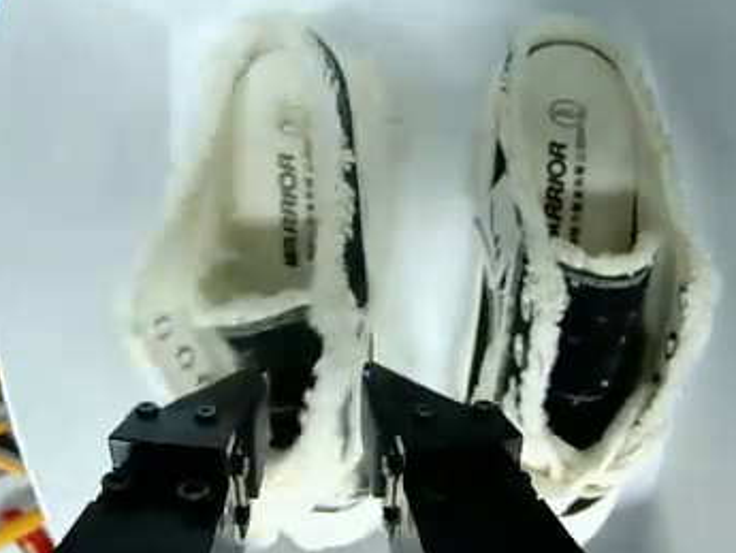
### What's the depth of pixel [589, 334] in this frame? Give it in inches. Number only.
5.8

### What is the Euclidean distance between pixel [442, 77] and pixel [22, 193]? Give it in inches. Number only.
8.4

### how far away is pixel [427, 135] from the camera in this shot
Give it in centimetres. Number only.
22.4

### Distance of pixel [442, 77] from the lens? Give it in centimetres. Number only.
21.8

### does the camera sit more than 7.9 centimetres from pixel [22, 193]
yes

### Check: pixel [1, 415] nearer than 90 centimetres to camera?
no

